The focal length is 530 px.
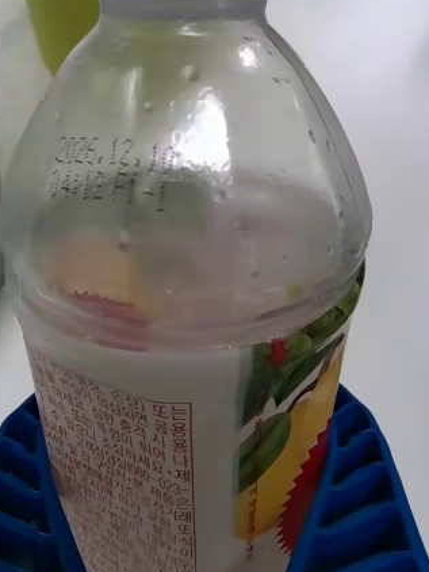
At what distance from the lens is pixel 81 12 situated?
1.166ft

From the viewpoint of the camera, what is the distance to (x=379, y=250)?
49.3 centimetres

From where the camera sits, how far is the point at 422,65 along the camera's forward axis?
0.569 metres

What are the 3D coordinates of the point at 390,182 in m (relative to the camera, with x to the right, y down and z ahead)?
(0.171, -0.101, 0.516)

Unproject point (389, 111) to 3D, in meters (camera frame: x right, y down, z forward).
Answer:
(0.181, -0.180, 0.541)

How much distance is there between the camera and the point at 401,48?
569 mm

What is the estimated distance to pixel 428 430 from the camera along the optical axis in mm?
456

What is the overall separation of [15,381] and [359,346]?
0.915ft

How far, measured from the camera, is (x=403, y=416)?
454mm

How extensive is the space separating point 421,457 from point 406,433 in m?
0.021

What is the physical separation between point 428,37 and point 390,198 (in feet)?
0.724

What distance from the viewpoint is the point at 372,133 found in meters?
0.528

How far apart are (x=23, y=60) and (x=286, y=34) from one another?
270mm

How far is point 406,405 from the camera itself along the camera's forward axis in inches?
18.02

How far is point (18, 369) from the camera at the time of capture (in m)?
0.399

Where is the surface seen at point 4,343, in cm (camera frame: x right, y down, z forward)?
(-15.9, 4.3, 40.2)
